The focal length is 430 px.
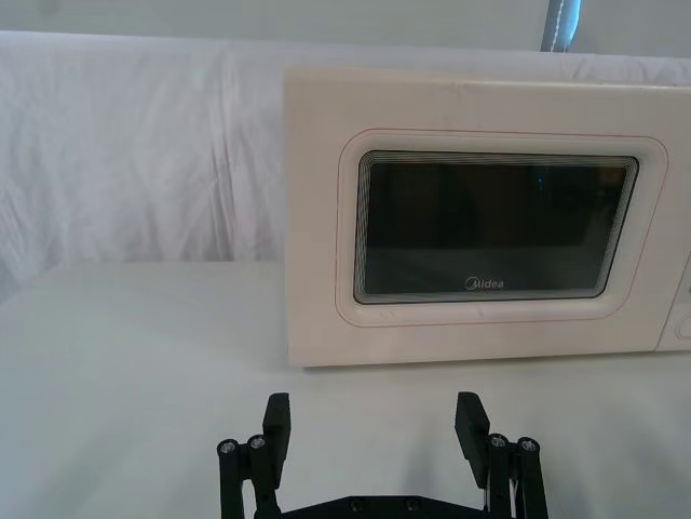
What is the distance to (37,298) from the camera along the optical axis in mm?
514

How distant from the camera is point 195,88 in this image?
60.8cm

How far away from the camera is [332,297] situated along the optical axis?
34.7 cm

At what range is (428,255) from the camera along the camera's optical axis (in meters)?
0.352

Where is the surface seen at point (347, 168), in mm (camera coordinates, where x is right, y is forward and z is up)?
(-1, 305, 65)

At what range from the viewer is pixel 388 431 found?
1.078ft

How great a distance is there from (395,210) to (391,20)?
0.646 m

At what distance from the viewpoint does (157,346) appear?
0.432 meters

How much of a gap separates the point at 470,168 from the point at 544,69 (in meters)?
0.435

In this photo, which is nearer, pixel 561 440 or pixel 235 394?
pixel 561 440

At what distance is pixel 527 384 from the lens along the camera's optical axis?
1.246 ft

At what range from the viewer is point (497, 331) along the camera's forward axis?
38.2cm

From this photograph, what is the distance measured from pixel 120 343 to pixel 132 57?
0.402m

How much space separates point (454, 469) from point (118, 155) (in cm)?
60.8

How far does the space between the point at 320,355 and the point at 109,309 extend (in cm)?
28.8

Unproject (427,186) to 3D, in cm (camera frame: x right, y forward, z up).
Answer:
(6.0, 32.6, 5.6)

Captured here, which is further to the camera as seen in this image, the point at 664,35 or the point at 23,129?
the point at 664,35

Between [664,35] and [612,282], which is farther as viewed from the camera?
[664,35]

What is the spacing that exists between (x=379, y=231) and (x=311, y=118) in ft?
0.332

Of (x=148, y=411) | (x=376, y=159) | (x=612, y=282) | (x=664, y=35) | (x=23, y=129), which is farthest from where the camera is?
(x=664, y=35)

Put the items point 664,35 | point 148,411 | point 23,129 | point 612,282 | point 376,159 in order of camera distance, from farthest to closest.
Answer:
point 664,35, point 23,129, point 612,282, point 148,411, point 376,159

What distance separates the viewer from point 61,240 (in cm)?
66.1

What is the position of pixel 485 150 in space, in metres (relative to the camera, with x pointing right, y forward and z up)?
(0.101, 0.316, 0.081)
